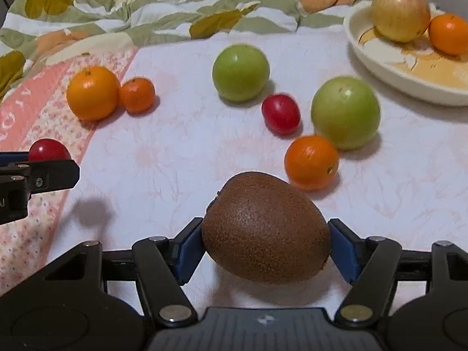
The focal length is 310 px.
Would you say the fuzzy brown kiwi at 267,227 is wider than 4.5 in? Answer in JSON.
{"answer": false}
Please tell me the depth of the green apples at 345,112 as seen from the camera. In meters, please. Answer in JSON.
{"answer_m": 0.208}
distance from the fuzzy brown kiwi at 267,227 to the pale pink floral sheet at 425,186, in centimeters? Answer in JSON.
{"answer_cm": 15.3}
